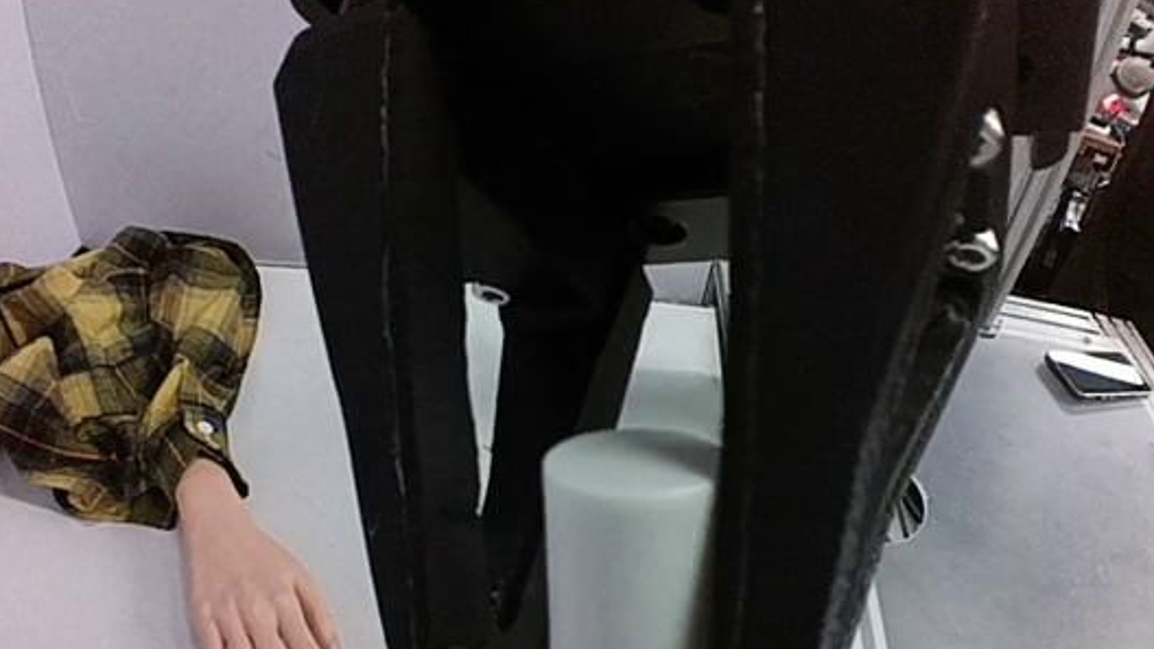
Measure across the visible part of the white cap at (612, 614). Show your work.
True size ≈ 1.3 cm
Edge pixels: (551, 614), (709, 614)
Apparent size = 709 - 551 = 158 px
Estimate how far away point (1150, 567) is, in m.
0.563
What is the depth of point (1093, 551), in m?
0.569
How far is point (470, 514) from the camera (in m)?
0.076
